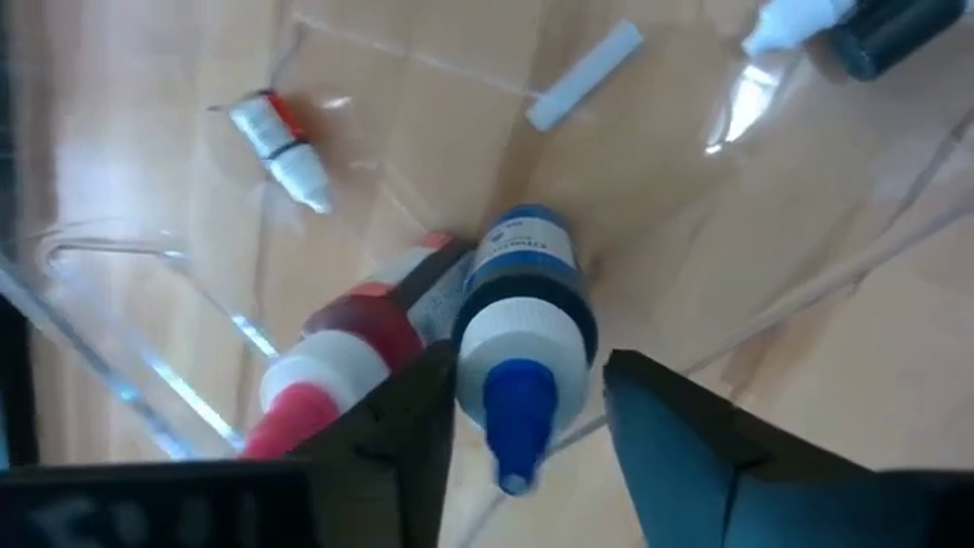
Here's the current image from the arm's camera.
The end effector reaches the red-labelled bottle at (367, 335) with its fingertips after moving 39 mm left, 4 mm up and 6 mm forward.
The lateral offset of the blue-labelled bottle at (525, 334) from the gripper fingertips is 4 mm left.
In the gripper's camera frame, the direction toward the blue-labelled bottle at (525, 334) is up.
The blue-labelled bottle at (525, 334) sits 93 mm from the camera.
